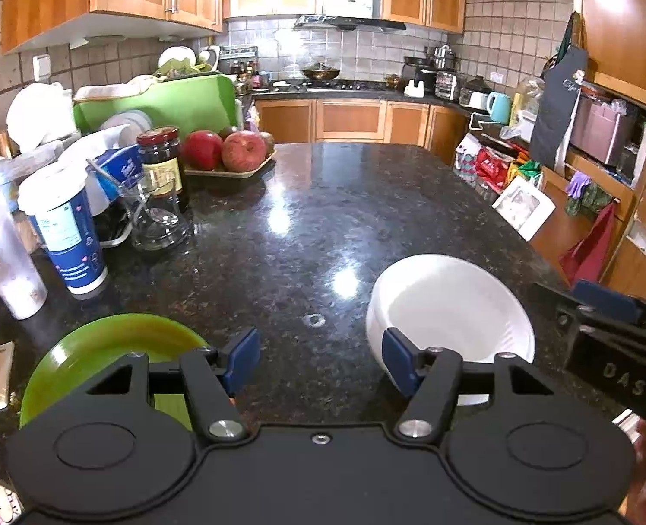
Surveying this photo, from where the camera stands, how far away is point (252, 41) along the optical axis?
244.9cm

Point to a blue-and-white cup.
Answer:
[66,236]

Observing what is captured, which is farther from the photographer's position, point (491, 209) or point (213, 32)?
point (213, 32)

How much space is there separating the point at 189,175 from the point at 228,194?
134 mm

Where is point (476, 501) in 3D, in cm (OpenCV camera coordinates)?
(2.6, 4.0, 3.8)

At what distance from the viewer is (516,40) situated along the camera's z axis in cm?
166.4

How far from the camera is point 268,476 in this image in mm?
47

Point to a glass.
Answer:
[154,218]

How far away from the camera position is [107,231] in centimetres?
36.0

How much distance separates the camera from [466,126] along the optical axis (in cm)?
252.9

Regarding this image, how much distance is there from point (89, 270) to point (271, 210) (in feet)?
0.887

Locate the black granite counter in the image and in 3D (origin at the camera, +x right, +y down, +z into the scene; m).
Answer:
(319,218), at (-0.005, -0.062, 0.453)

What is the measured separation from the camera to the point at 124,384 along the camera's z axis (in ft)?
0.258

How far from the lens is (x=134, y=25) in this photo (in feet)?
2.671

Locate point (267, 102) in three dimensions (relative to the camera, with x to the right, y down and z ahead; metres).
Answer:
(-0.440, -1.273, 2.322)

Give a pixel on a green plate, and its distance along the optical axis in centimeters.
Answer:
(103, 357), 23.5 centimeters

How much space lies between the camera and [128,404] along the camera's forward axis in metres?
0.061

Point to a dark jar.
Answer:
(161, 158)

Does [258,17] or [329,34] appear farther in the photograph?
[329,34]

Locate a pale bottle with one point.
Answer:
[4,258]

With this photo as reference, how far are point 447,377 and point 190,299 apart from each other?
0.295 m

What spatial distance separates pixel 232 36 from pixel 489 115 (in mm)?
2355

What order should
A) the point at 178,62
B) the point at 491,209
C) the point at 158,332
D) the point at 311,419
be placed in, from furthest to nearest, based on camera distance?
the point at 178,62 → the point at 491,209 → the point at 158,332 → the point at 311,419
